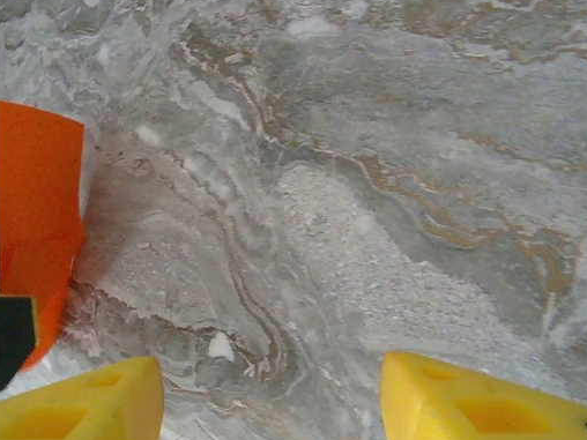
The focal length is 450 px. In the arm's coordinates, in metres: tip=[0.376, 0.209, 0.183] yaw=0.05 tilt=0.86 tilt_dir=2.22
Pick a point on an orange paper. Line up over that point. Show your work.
Orange paper: pixel (38, 142)
Going straight down, the gripper lands at: (451, 336)
Error right in the image ≈ -0.254 m
Error up in the image ≈ 0.139 m
Image right, in the arm's axes = (cos(yaw), sin(yaw)) = (cos(0.05), sin(0.05)) = (0.999, 0.050)
Image up, in the arm's axes = (-sin(yaw), cos(yaw)) = (-0.050, 0.999)
Move = error right · image right + error up · image up = -0.254 · (0.999, 0.050) + 0.139 · (-0.050, 0.999) = (-0.261, 0.126) m
Goal = tip + move = (0.376, 0.209) + (-0.261, 0.126) = (0.115, 0.335) m
Length of the move = √((-0.261)² + 0.126²) = 0.290 m
Lined up already (within 0.02 m)? 0.290 ≥ 0.02, so no
